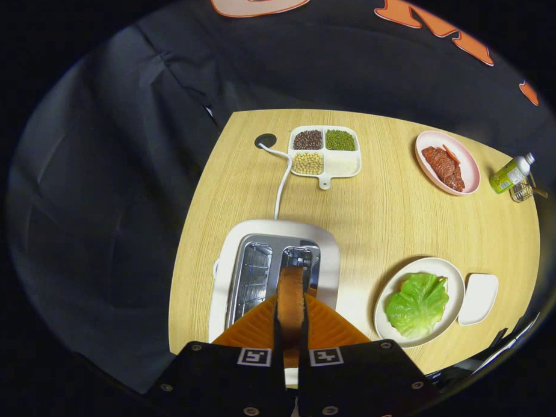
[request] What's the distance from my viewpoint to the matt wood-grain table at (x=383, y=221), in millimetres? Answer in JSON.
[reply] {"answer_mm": 341}
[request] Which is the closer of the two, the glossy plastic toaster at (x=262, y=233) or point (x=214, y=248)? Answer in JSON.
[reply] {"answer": "glossy plastic toaster at (x=262, y=233)"}
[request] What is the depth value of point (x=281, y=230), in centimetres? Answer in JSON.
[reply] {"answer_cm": 19.7}
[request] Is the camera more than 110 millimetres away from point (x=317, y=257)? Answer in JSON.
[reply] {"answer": true}
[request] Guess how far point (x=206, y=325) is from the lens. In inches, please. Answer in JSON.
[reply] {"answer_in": 12.5}
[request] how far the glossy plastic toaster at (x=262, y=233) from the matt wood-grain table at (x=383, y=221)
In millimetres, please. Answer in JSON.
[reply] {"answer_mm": 259}
